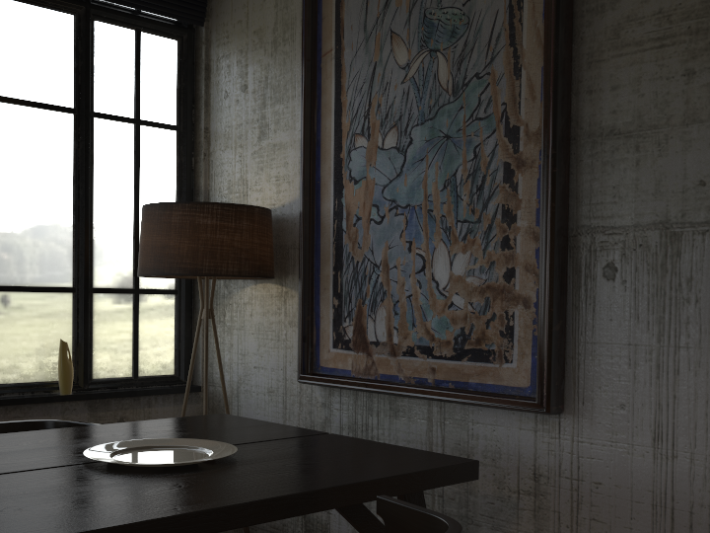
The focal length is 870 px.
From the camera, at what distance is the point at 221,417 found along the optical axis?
4106mm

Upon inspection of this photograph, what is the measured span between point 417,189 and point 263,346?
153cm

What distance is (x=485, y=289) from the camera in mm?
3881

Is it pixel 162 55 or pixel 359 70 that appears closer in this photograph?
pixel 359 70

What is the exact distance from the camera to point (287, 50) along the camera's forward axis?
510cm

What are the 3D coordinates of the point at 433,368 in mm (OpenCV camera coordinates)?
(370, 481, 4092)

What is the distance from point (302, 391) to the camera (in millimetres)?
4894

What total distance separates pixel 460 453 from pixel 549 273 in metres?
1.01

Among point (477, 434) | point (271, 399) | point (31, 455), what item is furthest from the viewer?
point (271, 399)

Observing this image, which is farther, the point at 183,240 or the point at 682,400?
the point at 183,240

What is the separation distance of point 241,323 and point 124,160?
1.21 meters

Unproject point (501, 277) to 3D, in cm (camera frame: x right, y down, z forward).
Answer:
(64, 5, 382)

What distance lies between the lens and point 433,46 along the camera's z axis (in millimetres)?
4176

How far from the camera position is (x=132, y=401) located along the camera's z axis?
5.26m

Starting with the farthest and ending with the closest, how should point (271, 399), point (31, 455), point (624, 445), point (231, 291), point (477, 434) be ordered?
1. point (231, 291)
2. point (271, 399)
3. point (477, 434)
4. point (624, 445)
5. point (31, 455)

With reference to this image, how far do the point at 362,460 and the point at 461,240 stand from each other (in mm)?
1336

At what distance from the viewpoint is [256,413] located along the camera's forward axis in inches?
205

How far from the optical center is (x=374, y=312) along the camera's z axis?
14.4 feet

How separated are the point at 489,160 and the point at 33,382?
9.42 feet

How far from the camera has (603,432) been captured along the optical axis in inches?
137

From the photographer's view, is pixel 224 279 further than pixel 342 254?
Yes

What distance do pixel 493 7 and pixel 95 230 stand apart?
106 inches

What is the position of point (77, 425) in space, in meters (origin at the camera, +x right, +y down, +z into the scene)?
(-1.26, 0.73, 3.96)
